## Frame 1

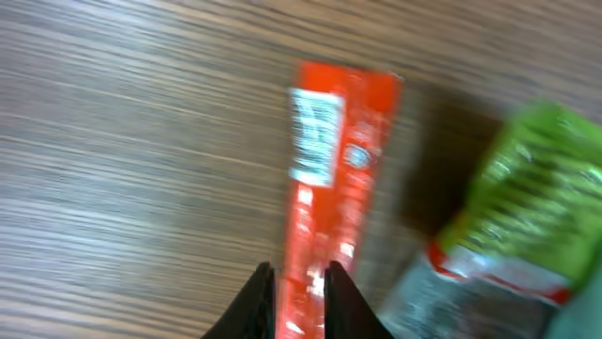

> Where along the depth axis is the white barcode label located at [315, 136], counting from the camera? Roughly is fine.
Around 105 millimetres.
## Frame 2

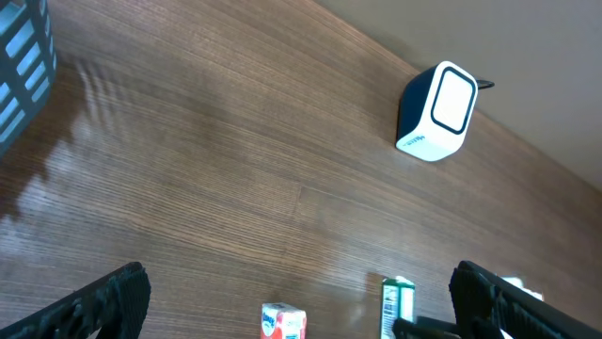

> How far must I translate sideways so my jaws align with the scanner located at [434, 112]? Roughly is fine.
Roughly 183 millimetres to the right.
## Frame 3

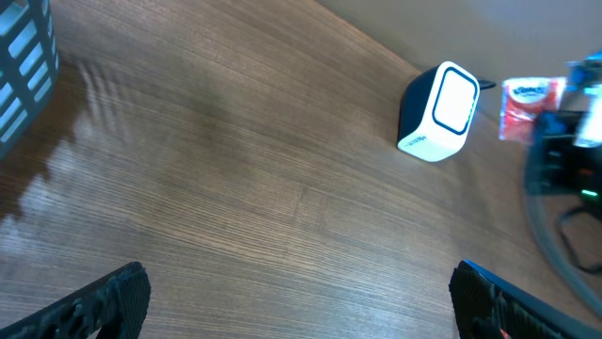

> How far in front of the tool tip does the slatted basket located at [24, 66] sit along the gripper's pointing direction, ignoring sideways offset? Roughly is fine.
133 millimetres in the pointing direction.
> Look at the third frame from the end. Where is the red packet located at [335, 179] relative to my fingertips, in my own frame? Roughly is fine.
That's 13 millimetres to the right, 21 millimetres up and 26 millimetres forward.
